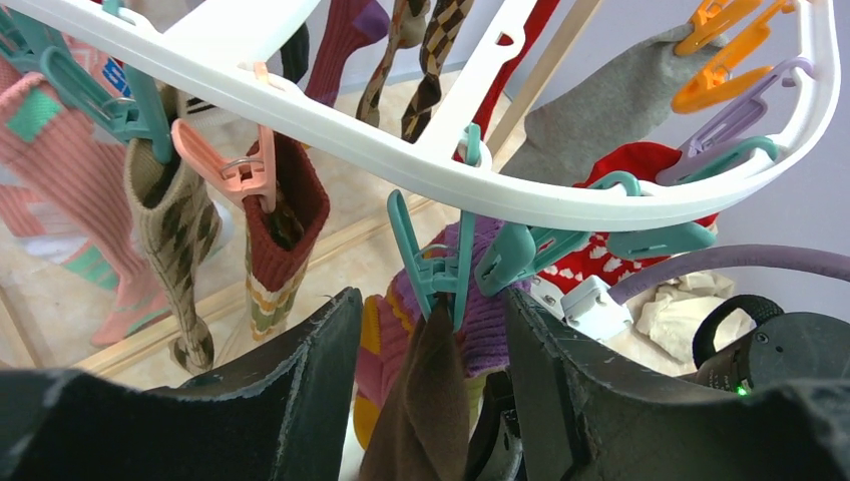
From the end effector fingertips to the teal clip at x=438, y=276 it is 2.5 cm.
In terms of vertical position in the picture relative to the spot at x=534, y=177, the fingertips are further down.
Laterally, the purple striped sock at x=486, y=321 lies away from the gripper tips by 2.2 cm right.
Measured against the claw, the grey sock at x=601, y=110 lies right.
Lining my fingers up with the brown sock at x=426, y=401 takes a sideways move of 0.2 cm left.
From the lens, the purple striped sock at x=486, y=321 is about 17.9 cm away.
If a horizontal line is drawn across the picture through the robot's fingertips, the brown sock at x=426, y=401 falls below it.
